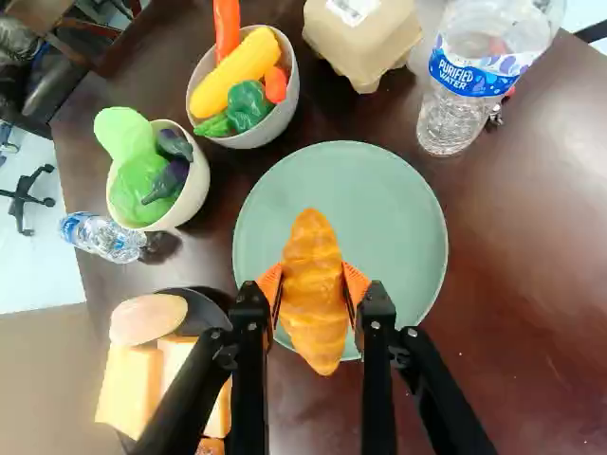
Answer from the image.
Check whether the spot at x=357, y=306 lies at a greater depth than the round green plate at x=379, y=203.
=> no
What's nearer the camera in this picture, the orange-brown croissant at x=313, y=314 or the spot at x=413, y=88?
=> the orange-brown croissant at x=313, y=314
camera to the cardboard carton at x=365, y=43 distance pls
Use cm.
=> roughly 24.3 centimetres
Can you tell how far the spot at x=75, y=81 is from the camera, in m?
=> roughly 1.472 metres
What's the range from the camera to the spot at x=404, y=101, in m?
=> roughly 0.283 metres
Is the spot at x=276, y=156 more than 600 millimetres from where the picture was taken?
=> no
